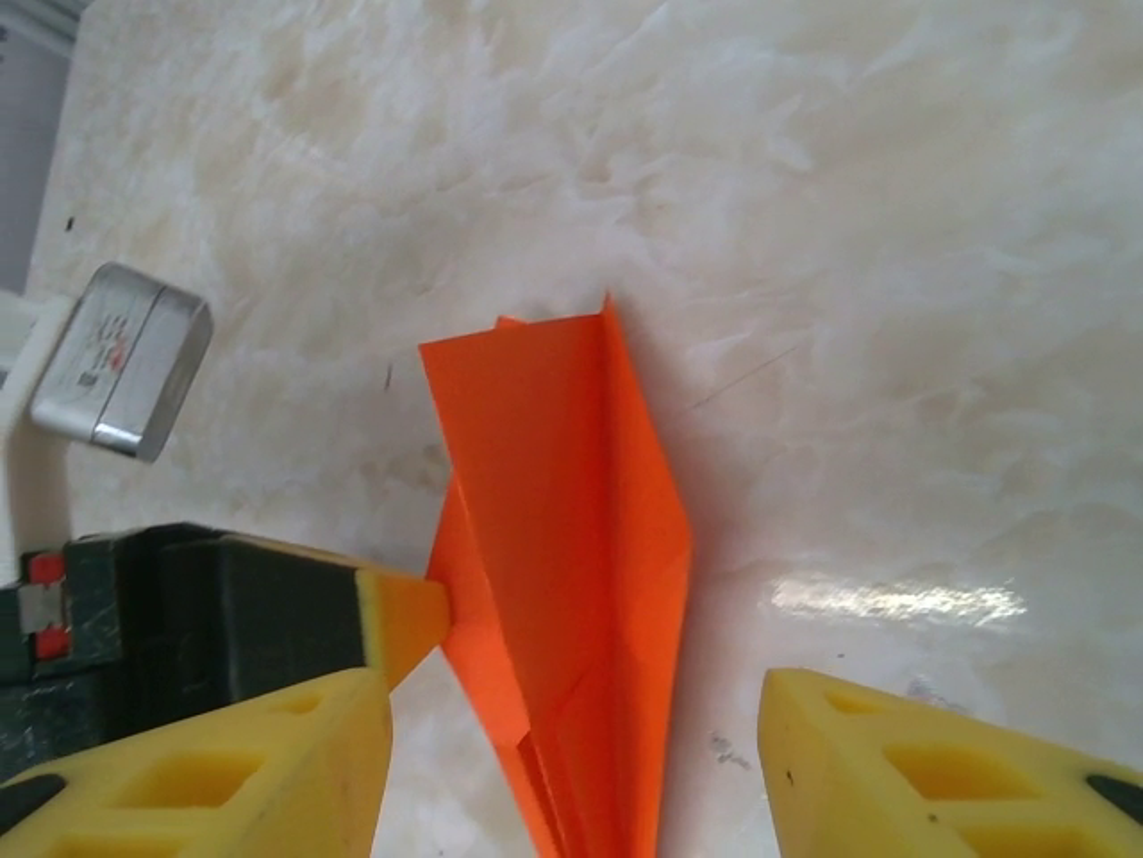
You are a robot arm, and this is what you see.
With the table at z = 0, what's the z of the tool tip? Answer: The tips are 10.5 cm up.
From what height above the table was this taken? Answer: It's 18.7 cm up.
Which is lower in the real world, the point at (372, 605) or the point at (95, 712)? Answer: It's the point at (372, 605).
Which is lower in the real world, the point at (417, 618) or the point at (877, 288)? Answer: It's the point at (877, 288).
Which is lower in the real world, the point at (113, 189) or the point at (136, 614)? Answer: The point at (113, 189) is lower.
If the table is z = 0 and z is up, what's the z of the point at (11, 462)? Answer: Its height is 13.2 cm.
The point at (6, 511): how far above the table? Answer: It's 13.1 cm up.
